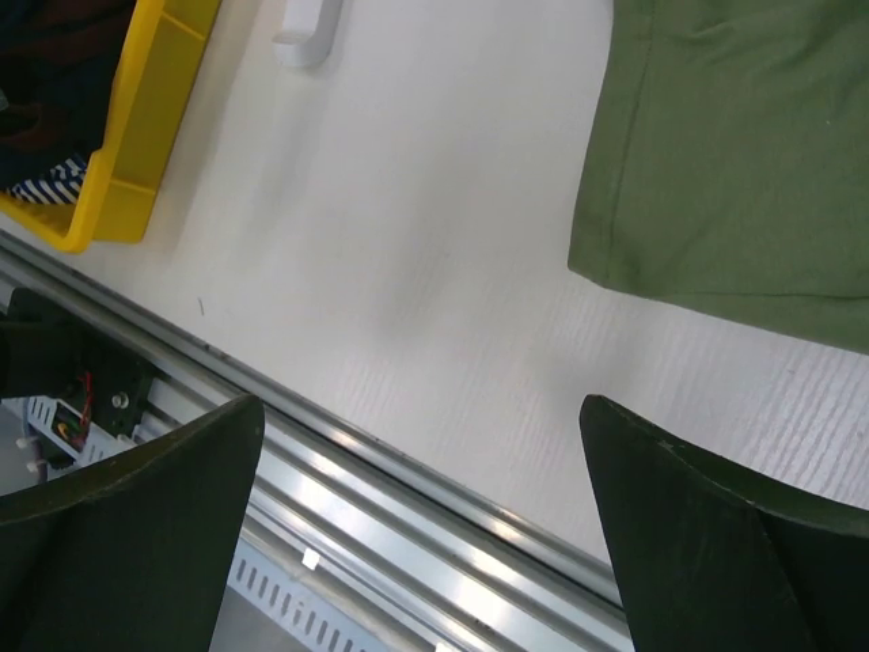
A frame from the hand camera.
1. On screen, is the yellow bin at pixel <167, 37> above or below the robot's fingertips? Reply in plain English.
In the image, the yellow bin at pixel <167, 37> is above the robot's fingertips.
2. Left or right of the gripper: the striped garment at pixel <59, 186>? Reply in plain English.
Confirmed: left.
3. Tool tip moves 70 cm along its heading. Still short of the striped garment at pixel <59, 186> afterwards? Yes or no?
No
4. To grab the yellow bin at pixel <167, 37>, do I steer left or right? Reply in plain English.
Confirmed: left.
